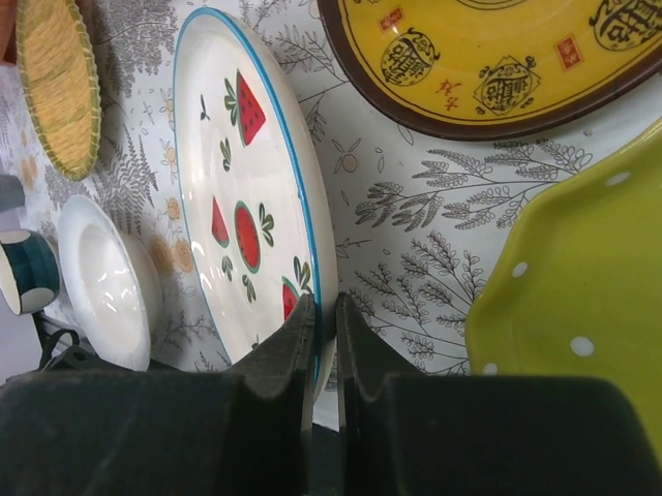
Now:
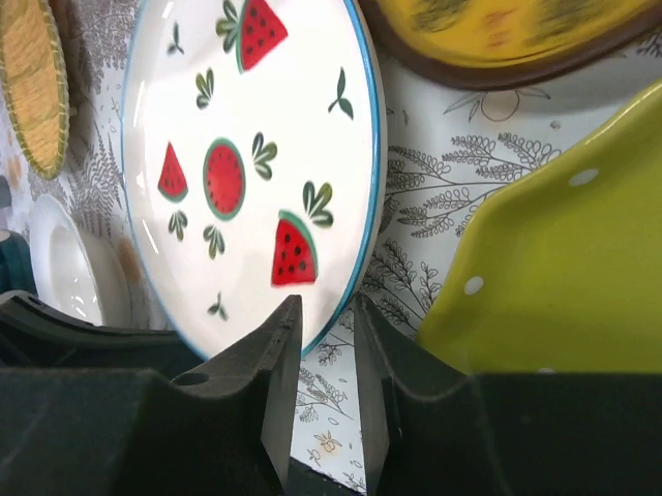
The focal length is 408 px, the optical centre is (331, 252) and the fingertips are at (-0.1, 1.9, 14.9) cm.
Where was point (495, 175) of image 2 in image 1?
[534, 175]
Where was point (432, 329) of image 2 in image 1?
[484, 305]
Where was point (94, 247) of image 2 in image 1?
[130, 246]
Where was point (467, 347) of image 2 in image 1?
[511, 319]
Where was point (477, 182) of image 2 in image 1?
[516, 181]
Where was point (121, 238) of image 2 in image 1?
[153, 235]
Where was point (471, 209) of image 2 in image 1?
[510, 204]
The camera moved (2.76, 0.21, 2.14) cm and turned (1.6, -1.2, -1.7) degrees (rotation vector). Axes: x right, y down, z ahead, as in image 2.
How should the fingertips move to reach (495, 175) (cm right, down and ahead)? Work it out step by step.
In image 1: (534, 175)
Lens distortion: small
With the camera's turn undone = (534, 175) rotated by (-1.6, 1.2, 1.7) degrees = (546, 192)
Parallax in x = 546 − 495 = 51 px
Pixels from centre = 546 − 331 = 215 px
Depth = (focal length × move right − pixels from centre × move ahead) ÷ parallax = (408 × 2.76 − 215 × 2.14) ÷ 51 = (1126.08 − 460.1) ÷ 51 = 665.98 ÷ 51 = 13.1 cm
Right of the camera = (x − centre x) × depth ÷ focal length = (495 − 331) × 13.1 ÷ 408 = 5.3 cm
Down from the camera = (y − centre y) × depth ÷ focal length = (175 − 252) × 13.1 ÷ 408 = -2.5 cm
From the fingertips = (right, down, depth) − fingertips = (5.3, -2.5, 13.1) − (-0.1, 1.9, 14.9) = (5.4, -4.4, -1.8) cm
If I closed now, would that point be between the fingertips? no
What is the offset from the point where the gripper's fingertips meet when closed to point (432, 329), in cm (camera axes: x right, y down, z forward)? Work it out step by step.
In image 1: (484, 305)
Lens distortion: small
With the camera's turn undone = (484, 305) rotated by (-1.6, 1.2, 1.7) degrees = (493, 322)
Parallax in x = 493 − 432 = 61 px
Pixels from centre = 493 − 331 = 162 px
Depth = (focal length × move right − pixels from centre × move ahead) ÷ parallax = (408 × 2.76 − 162 × 2.14) ÷ 61 = (1126.08 − 346.68) ÷ 61 = 779.4 ÷ 61 = 12.8 cm
Right of the camera = (x − centre x) × depth ÷ focal length = (432 − 331) × 12.8 ÷ 408 = 3.2 cm
Down from the camera = (y − centre y) × depth ÷ focal length = (329 − 252) × 12.8 ÷ 408 = 2.4 cm
From the fingertips = (right, down, depth) − fingertips = (3.2, 2.4, 12.8) − (-0.1, 1.9, 14.9) = (3.3, 0.5, -2.1) cm
If I closed now, would that point be between the fingertips? maybe
